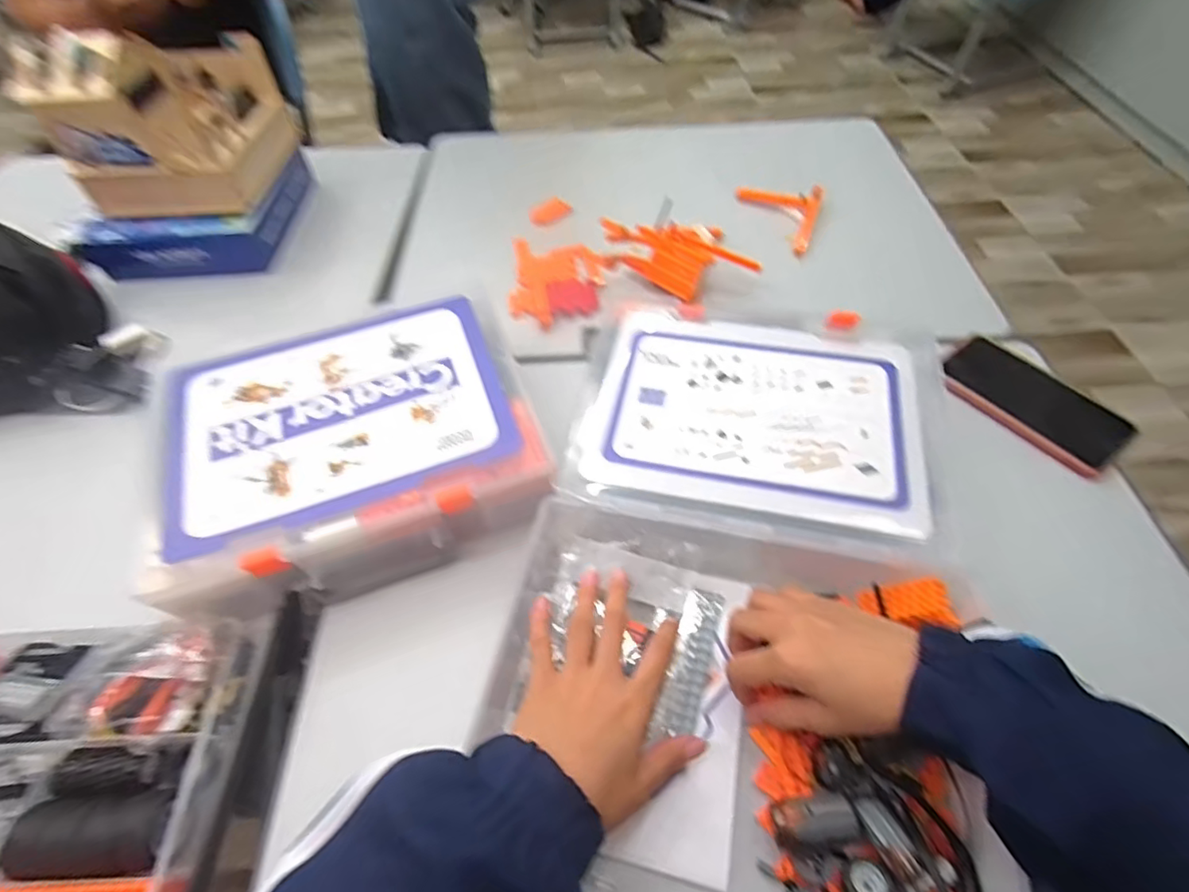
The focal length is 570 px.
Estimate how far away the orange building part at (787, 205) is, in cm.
73.6
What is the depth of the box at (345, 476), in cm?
48.9
